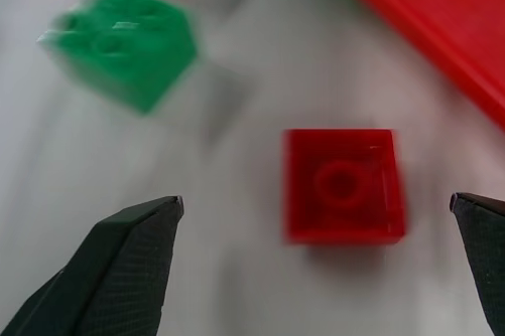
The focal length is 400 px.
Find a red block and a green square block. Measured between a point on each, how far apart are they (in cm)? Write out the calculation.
Red block: at (344, 196), depth ~ 11.8 cm
Green square block: at (127, 44), depth ~ 11.8 cm
Difference in the image plane ~ 7.9 cm
Depth difference = 11.8 - 11.8 = 0.0 cm
Straight-line distance = sqrt(difference in the image plane**2 + depth difference**2) = sqrt(7.9**2 + 0.0**2) = 7.9 cm
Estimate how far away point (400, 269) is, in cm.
11.3
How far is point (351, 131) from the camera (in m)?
0.121
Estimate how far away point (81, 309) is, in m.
0.058
